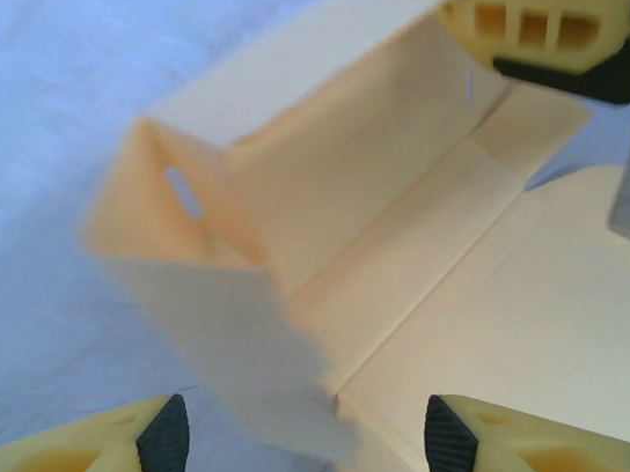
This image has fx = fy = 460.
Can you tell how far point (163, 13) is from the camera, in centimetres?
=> 26.5 cm
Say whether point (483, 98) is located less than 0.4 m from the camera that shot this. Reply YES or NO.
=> YES
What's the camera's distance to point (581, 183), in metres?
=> 0.235 m
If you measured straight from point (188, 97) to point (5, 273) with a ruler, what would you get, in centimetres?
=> 13.2 cm
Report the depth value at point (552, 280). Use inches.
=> 8.2 in
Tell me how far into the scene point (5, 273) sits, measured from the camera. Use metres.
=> 0.186 m
